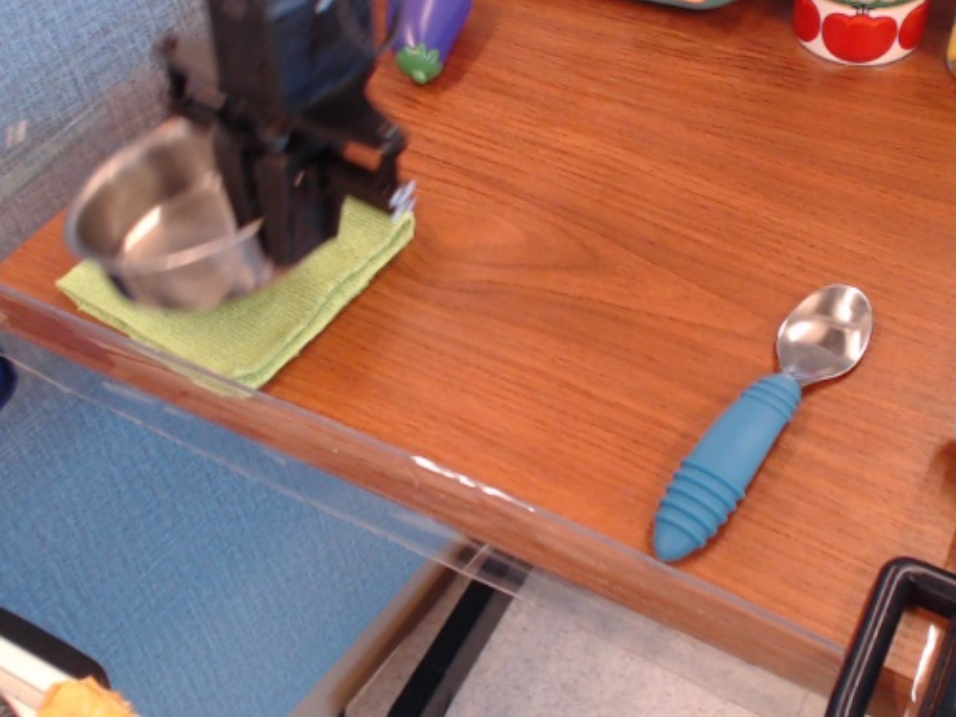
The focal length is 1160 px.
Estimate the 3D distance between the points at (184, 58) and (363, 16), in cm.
6.0
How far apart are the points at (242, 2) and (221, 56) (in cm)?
2.6
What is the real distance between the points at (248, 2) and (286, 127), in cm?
5.4
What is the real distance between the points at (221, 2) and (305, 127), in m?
0.044
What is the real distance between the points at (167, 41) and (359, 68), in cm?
6.5
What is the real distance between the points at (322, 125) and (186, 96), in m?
0.069
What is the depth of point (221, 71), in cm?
36.5
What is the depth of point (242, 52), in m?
0.354
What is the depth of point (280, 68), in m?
0.351
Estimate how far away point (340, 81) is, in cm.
37.6
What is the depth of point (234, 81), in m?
0.363
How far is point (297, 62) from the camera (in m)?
0.356
